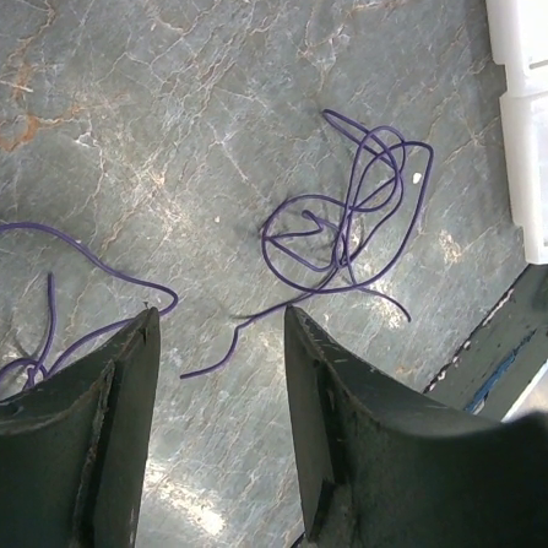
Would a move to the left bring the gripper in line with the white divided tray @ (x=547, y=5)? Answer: Nope
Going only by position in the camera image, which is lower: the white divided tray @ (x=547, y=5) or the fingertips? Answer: The fingertips
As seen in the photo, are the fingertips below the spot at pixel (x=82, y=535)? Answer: Nope
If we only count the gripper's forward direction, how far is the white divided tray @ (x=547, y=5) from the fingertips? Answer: 6.5 in
